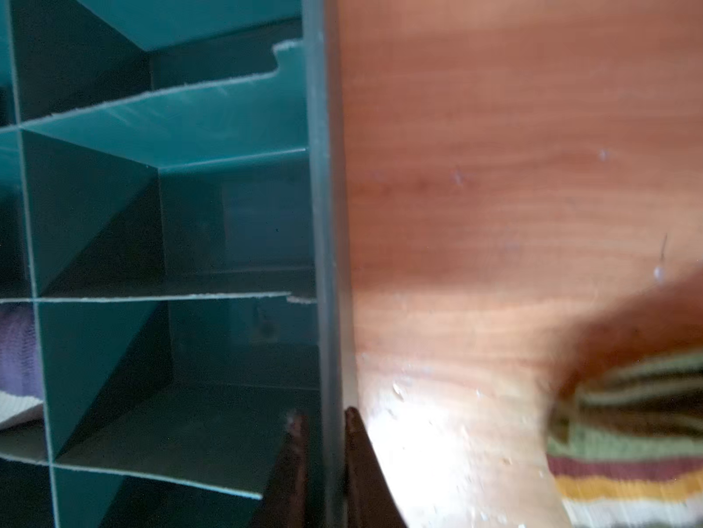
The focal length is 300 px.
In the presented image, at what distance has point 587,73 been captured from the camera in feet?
0.439

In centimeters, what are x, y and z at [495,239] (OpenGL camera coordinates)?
(6.6, 1.1, -14.4)

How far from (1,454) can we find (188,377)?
77 millimetres

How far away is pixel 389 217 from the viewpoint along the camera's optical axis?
0.491 ft

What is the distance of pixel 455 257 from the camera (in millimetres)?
147

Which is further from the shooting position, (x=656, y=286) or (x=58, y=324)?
(x=656, y=286)

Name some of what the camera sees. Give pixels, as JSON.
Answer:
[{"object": "green tray", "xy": [328, 229]}]

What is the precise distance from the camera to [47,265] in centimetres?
10.9

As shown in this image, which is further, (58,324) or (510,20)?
(510,20)

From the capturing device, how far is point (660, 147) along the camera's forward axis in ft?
0.436

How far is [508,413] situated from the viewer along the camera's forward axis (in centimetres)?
15.0

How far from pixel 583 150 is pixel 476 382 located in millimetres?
108

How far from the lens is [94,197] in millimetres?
127

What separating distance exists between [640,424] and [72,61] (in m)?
0.269

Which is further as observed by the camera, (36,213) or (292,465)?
(36,213)

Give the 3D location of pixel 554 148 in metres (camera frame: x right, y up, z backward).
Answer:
(0.089, 0.048, -0.138)

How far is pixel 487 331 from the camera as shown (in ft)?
0.485

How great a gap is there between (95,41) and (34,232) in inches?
3.61
